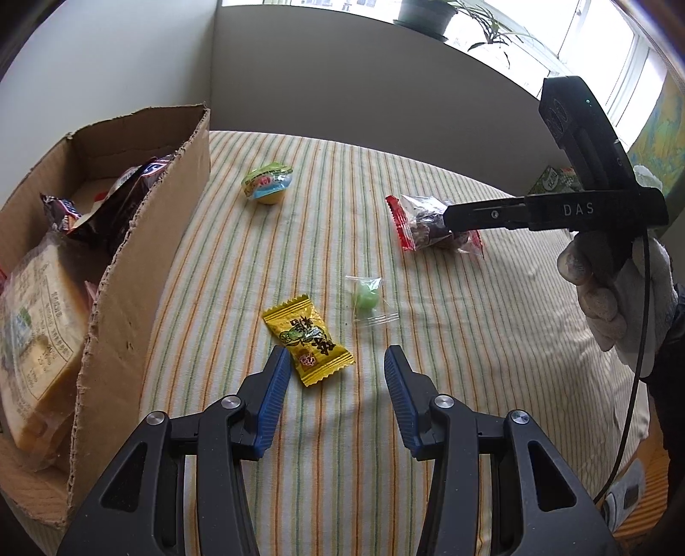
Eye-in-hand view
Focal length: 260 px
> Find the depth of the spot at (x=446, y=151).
I'd estimate 66.6 cm.
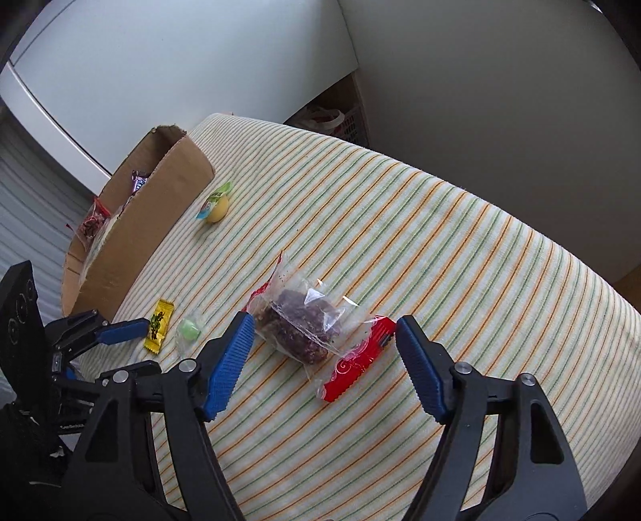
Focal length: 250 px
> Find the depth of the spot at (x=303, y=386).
I'd estimate 12.8 cm.
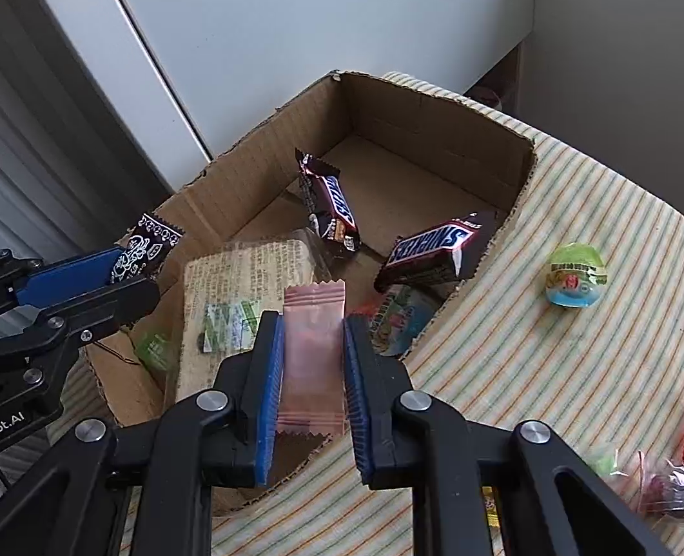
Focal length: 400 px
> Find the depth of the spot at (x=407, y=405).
I'd estimate 8.0 cm.
